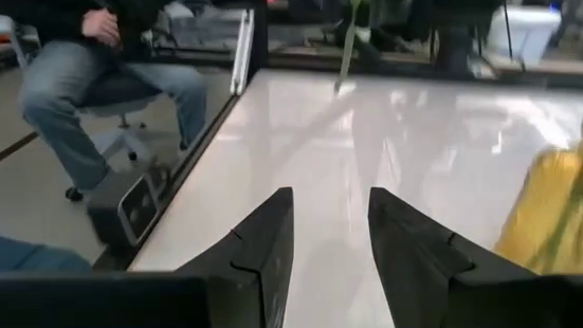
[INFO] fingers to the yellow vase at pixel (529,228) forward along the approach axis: 10.6 cm
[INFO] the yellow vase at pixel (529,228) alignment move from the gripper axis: right: 15.0 cm, down: 8.1 cm
